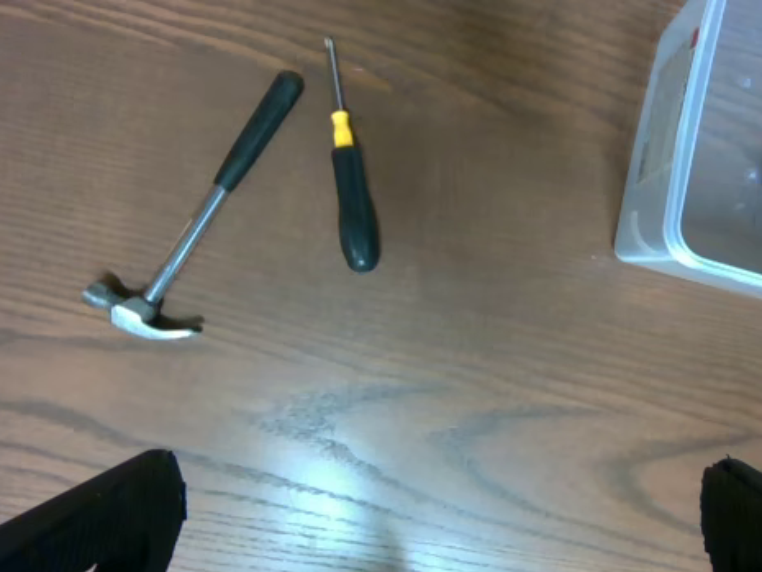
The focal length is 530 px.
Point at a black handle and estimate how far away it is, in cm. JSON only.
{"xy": [285, 89], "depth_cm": 32.7}
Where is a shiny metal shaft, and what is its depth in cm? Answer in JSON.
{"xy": [199, 223], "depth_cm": 32.5}
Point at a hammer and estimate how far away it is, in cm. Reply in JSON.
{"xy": [133, 305], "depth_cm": 31.1}
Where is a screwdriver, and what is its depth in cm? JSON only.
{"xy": [359, 223], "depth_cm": 32.3}
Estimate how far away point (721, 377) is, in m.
0.356
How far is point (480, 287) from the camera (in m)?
0.343
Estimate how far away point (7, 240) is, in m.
0.316
